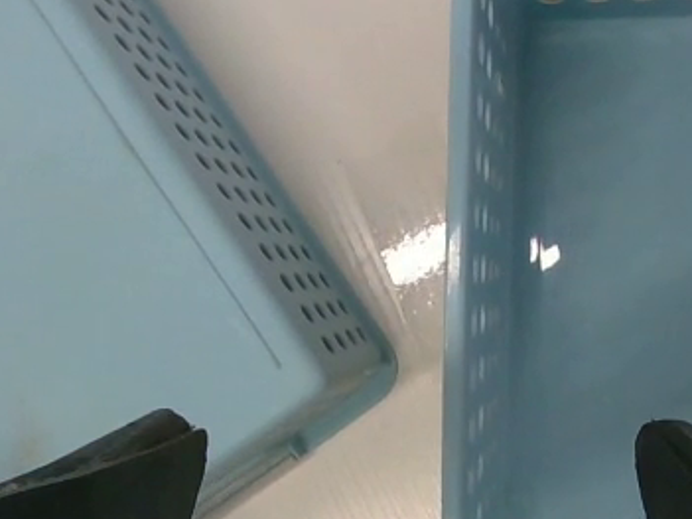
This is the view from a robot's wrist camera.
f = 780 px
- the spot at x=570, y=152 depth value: 331 millimeters
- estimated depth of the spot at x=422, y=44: 353 millimeters
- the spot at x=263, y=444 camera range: 290 millimeters
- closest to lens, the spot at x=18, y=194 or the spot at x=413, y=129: the spot at x=18, y=194
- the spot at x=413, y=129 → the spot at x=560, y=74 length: 69 millimeters
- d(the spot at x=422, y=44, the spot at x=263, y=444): 189 millimeters
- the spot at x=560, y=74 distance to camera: 332 millimeters
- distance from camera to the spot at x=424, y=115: 352 millimeters
